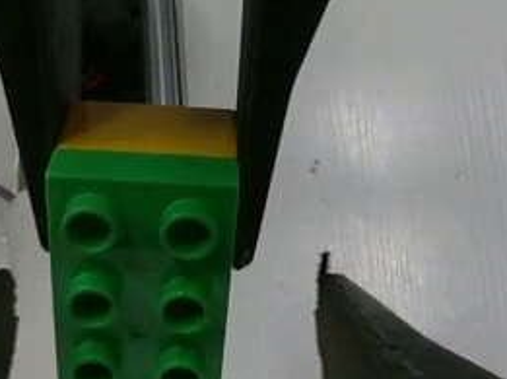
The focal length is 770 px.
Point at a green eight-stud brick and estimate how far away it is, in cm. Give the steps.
Location: (146, 296)
Edges: (52, 296), (227, 308)
Span in the image = √((227 - 52)² + (308 - 296)²) = 175 px
Real span ≈ 3.0 cm
Depth = focal length × real span / span in the image = 770 × 3.0 / 175 = 13.2 cm
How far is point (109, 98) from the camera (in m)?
0.541
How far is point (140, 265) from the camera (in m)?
0.129
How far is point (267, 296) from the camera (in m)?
0.455
